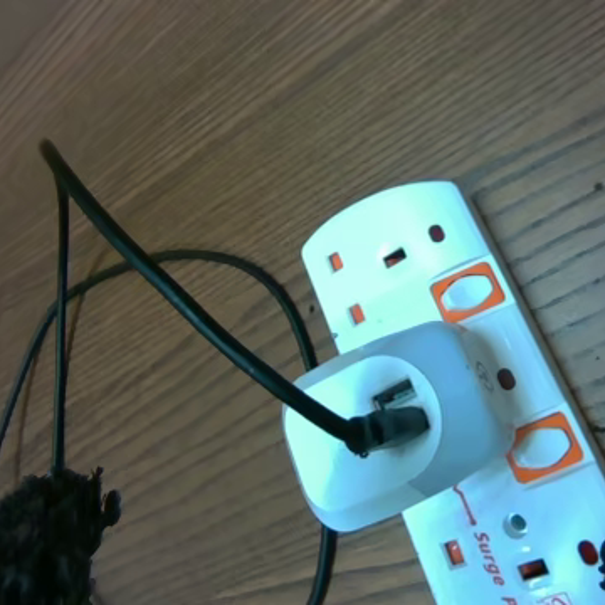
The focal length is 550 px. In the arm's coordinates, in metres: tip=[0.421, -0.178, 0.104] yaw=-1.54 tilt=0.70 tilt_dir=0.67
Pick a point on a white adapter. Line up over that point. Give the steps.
White adapter: pixel (461, 427)
Where the gripper would land: (460, 454)
Offset right in the picture ≈ 0.000 m
Offset up in the picture ≈ 0.007 m
Picture right, in the arm's axes = (cos(yaw), sin(yaw)) = (cos(-1.54), sin(-1.54)) = (0.031, -1.000)
Picture up, in the arm's axes = (-sin(yaw), cos(yaw)) = (1.000, 0.031)
Move = offset right * picture right + offset up * picture up = 0.000 * (0.031, -1.000) + 0.007 * (1.000, 0.031) = (0.007, 0.000) m
New position = tip + move = (0.421, -0.178) + (0.007, 0.000) = (0.428, -0.178) m
Distance to move = sqrt(0.007^2 + 0.000^2) = 0.007 m
Lined up before moving (within 0.02 m)? 0.007 < 0.02, so yes
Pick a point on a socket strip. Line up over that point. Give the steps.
Socket strip: pixel (370, 237)
Where the gripper would land: (460, 454)
Offset right in the picture ≈ -0.043 m
Offset up in the picture ≈ 0.069 m
Picture right, in the arm's axes = (cos(yaw), sin(yaw)) = (cos(-1.54), sin(-1.54)) = (0.031, -1.000)
Picture up, in the arm's axes = (-sin(yaw), cos(yaw)) = (1.000, 0.031)
Move = offset right * picture right + offset up * picture up = -0.043 * (0.031, -1.000) + 0.069 * (1.000, 0.031) = (0.068, 0.045) m
New position = tip + move = (0.421, -0.178) + (0.068, 0.045) = (0.489, -0.133) m
Distance to move = sqrt(0.068^2 + 0.045^2) = 0.082 m
Lined up before moving (within 0.02 m)? 0.082 >= 0.02, so no
